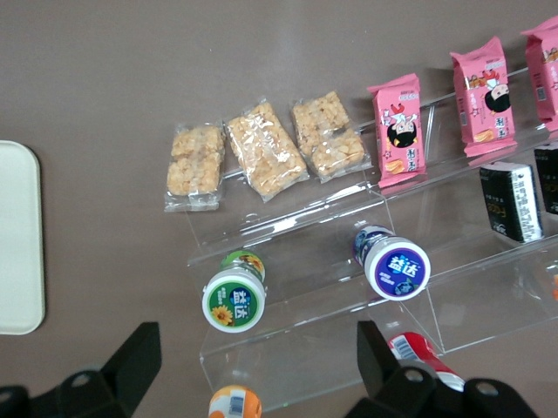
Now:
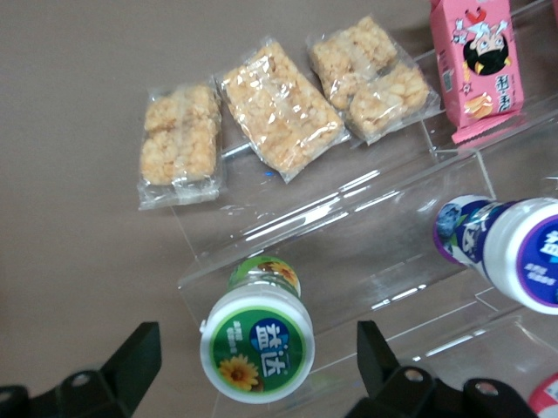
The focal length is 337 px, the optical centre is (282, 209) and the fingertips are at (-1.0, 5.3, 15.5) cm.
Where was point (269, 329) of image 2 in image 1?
[240, 293]
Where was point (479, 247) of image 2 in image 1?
[364, 260]
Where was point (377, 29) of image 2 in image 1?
[337, 102]
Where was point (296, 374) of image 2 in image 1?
[252, 318]
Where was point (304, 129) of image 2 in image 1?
[280, 168]
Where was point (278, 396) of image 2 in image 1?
[242, 330]
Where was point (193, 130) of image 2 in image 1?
[205, 160]
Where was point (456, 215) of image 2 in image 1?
[363, 238]
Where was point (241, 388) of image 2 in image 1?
[222, 323]
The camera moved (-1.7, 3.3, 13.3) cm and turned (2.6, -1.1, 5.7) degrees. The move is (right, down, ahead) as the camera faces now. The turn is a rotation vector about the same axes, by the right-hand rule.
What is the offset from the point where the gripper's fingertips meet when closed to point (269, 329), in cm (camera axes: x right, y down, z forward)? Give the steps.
Same point in image 1: (240, 293)
Lens distortion: small, but the point shifts too little to triangulate reliably
Estimated depth ≈ 15.4 cm
Right of the camera = (x - centre x) · depth / focal length = (269 - 282) · 15.4 / 337 = -0.6 cm
Down from the camera = (y - centre y) · depth / focal length = (329 - 209) · 15.4 / 337 = 5.5 cm
Offset = (right, down, depth) - fingertips = (-0.6, 5.5, 15.4) - (-1.0, 5.3, 15.5) = (0.4, 0.2, -0.1) cm
Between the fingers? yes
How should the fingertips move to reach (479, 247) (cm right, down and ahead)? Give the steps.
Same point in image 1: (364, 260)
Lens distortion: small
Corrected for the turn = (364, 260) rotated by (-2.6, 1.1, -5.7) degrees = (377, 267)
Parallax in x = 377 - 479 = -102 px
Pixels from centre = 377 - 282 = 95 px
Depth = (focal length · move right - pixels from centre · move ahead) / parallax = (337 · (-1.7) - 95 · 13.3) / (-102) = (-572.9 - 1263.5) / (-102) = -1836.4 / (-102) = 18.0 cm
Right of the camera = (x - centre x) · depth / focal length = (479 - 282) · 18.0 / 337 = 10.5 cm
Down from the camera = (y - centre y) · depth / focal length = (247 - 209) · 18.0 / 337 = 2.0 cm
Offset = (right, down, depth) - fingertips = (10.5, 2.0, 18.0) - (-1.0, 5.3, 15.5) = (11.5, -3.3, 2.5) cm
Between the fingers? no
